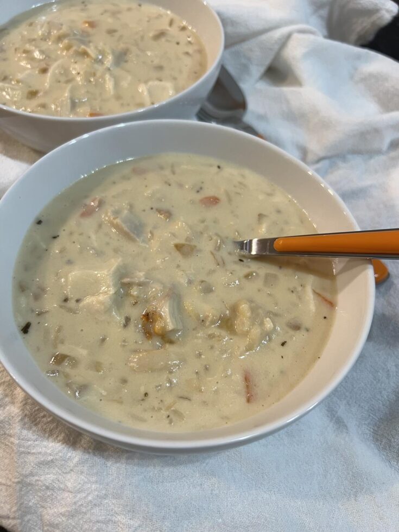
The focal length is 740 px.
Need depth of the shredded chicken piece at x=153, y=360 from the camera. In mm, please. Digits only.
297
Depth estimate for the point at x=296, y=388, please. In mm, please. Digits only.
297
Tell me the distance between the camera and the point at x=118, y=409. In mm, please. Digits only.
286
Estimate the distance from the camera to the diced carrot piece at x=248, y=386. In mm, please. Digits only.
296
